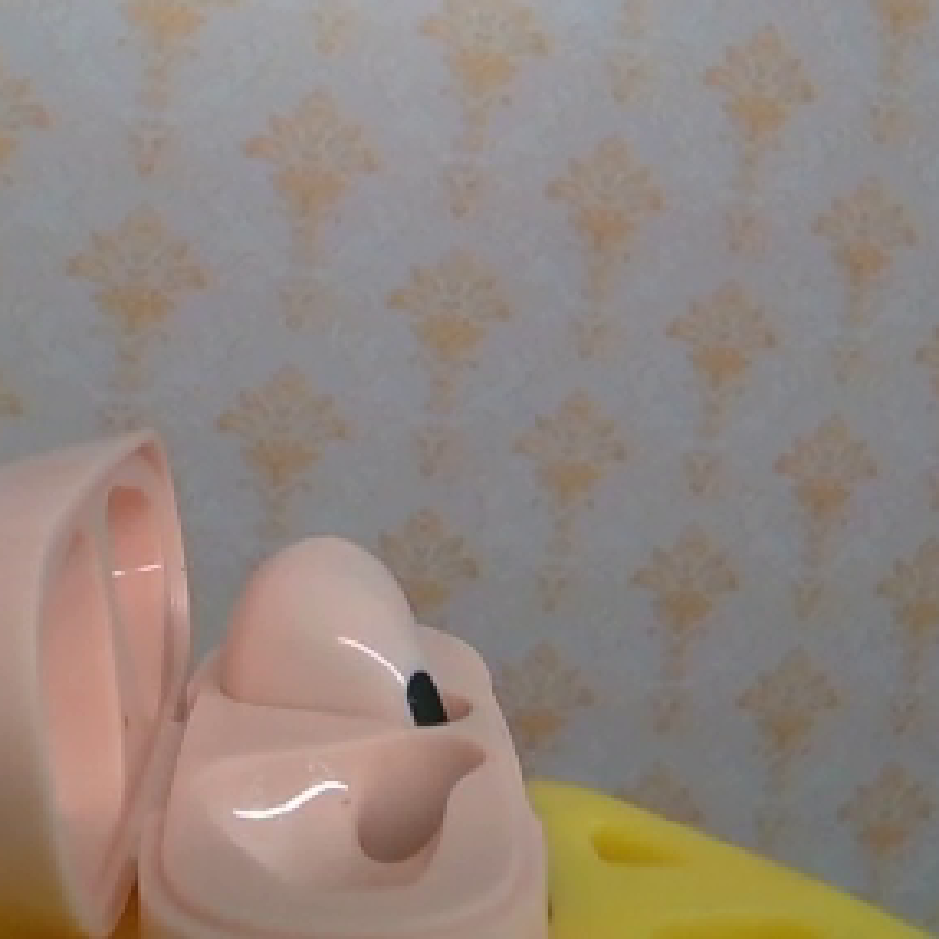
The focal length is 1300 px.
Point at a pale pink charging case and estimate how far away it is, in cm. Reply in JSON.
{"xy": [290, 825], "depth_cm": 6.9}
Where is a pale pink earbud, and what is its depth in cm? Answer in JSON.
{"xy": [326, 638], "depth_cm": 8.0}
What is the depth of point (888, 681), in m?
0.686
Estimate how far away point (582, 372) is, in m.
0.616
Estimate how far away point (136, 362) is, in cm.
56.2
